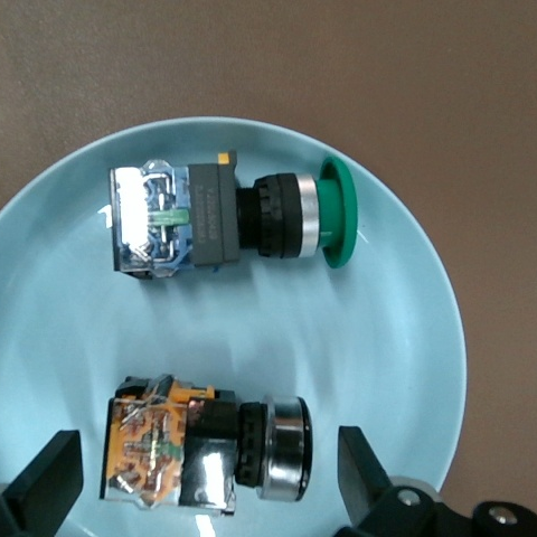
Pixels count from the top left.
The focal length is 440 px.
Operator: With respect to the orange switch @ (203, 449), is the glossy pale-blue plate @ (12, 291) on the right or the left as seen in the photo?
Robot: left
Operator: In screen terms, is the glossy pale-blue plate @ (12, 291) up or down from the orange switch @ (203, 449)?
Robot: up
